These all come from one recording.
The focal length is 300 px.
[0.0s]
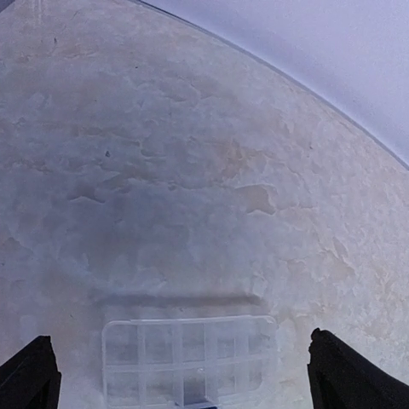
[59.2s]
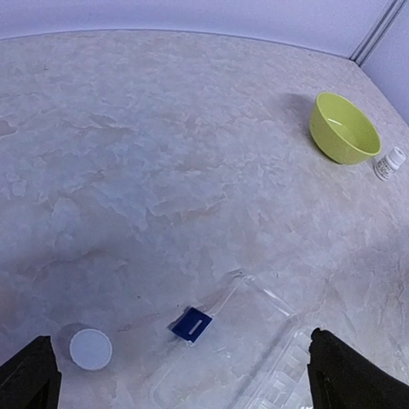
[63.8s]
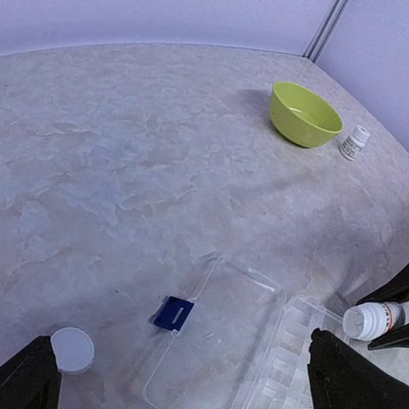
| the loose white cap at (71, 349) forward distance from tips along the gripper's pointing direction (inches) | 1.8 |
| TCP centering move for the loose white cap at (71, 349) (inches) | left: 2.6, down: 2.5 |
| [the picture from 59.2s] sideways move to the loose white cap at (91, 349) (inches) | left: 2.3 |
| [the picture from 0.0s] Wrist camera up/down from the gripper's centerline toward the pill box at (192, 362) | down |
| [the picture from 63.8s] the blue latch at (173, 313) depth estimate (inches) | 8.0 |
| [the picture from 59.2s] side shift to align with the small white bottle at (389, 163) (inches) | right: 12.1 |
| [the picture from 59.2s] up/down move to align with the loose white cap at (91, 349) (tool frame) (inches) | down: 3.1 |
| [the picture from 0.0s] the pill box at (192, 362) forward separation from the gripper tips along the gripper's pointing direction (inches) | 2.6 |
